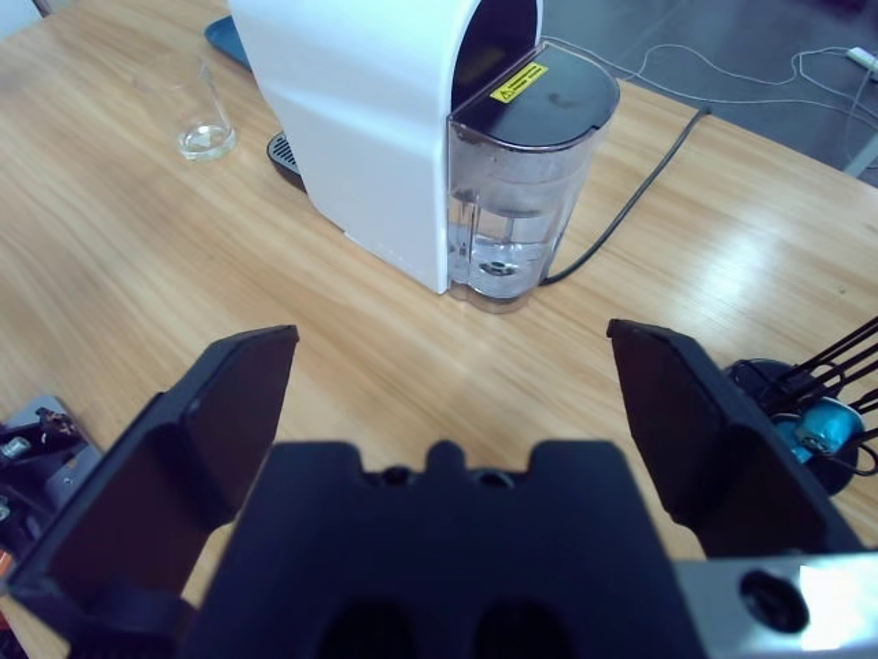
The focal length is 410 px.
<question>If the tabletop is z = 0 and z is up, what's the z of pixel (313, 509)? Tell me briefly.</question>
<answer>It's 252 millimeters up.</answer>
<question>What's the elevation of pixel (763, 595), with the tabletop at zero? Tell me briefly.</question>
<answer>Its height is 251 millimeters.</answer>
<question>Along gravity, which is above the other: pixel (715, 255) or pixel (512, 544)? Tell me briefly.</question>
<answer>Pixel (512, 544) is higher.</answer>
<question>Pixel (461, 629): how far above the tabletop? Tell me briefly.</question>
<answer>Its height is 258 millimeters.</answer>
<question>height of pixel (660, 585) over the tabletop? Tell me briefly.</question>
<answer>Its height is 257 millimeters.</answer>
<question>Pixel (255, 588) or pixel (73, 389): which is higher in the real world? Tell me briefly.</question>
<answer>It's pixel (255, 588).</answer>
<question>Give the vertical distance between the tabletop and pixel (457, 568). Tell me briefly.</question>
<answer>It's 255 millimeters up.</answer>
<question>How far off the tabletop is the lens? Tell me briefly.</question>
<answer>The camera is at 306 millimeters.</answer>
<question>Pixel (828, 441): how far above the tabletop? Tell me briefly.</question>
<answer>Its height is 71 millimeters.</answer>
